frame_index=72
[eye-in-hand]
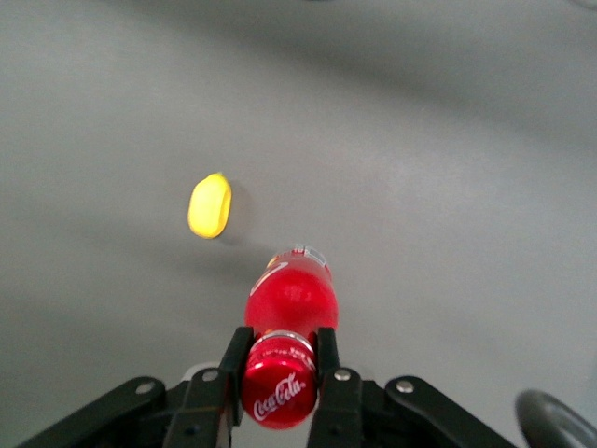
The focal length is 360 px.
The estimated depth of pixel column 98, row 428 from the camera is 89 mm.
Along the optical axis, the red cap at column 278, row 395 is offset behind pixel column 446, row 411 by 22 mm.
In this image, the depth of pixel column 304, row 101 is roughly 484 mm.
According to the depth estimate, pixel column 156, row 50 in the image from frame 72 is 490 mm from the camera.
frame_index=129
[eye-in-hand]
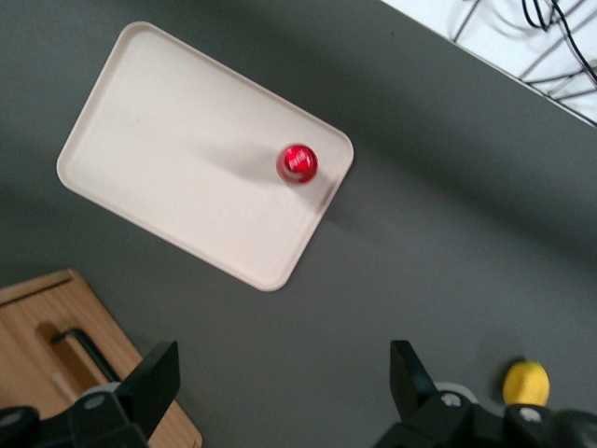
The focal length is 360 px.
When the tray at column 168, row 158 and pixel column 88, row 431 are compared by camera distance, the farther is the tray at column 168, row 158.
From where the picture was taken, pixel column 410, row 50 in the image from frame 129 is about 543 mm away.
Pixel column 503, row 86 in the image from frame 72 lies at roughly 467 mm from the camera.
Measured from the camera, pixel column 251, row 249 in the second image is 555 mm away.
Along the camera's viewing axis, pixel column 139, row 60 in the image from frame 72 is 492 mm out.
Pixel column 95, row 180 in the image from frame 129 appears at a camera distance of 535 mm.
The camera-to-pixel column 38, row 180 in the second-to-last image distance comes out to 519 mm.
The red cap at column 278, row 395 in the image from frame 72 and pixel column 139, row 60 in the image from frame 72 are 520 mm apart.
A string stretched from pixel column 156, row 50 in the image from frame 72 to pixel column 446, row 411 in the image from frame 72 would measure 546 mm.
